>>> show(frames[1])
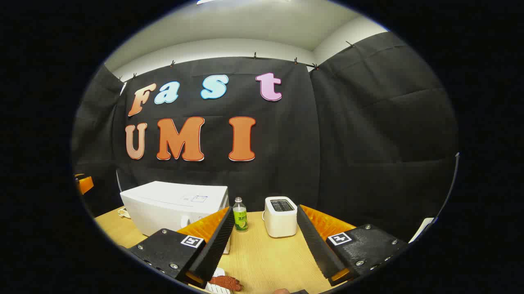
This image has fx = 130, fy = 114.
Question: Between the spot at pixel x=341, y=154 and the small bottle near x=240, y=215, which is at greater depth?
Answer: The spot at pixel x=341, y=154.

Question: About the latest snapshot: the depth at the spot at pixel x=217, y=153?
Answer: 0.800 metres.

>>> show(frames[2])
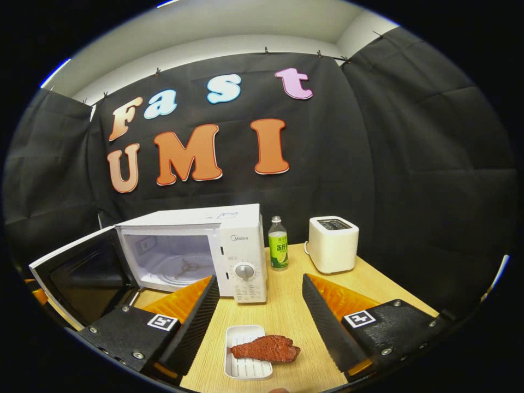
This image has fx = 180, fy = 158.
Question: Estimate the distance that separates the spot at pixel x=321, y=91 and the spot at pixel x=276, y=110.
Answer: 0.359 metres.

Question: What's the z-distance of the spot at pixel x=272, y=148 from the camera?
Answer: 0.834 metres.

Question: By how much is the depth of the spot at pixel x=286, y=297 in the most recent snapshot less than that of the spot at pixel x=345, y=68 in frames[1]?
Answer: 0.292 metres.

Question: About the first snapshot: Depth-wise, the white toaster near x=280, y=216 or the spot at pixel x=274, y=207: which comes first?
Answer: The white toaster near x=280, y=216.

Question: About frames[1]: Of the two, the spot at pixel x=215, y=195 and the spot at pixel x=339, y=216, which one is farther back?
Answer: The spot at pixel x=339, y=216.

